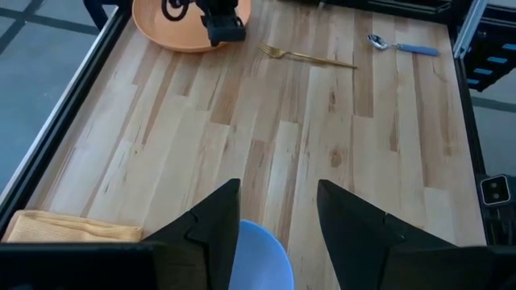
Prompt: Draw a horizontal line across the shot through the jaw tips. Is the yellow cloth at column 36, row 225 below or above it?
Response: The yellow cloth at column 36, row 225 appears below the jaw tips in the shot.

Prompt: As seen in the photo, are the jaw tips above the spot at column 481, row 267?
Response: Yes.

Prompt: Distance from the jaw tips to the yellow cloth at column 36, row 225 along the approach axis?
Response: 20.9 centimeters.

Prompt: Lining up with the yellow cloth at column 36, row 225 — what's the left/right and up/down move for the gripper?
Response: Translate 32.8 centimeters to the left and 17.5 centimeters down.

